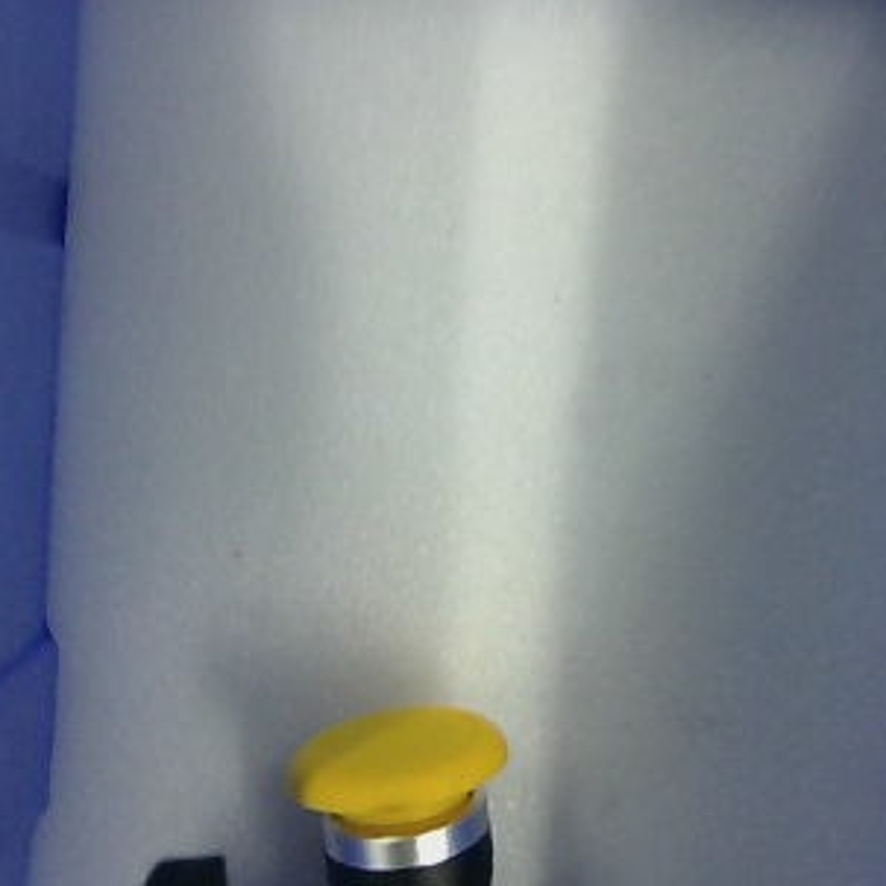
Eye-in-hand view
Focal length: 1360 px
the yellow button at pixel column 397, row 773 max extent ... 3.8 centimetres
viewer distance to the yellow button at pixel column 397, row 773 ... 24.7 centimetres
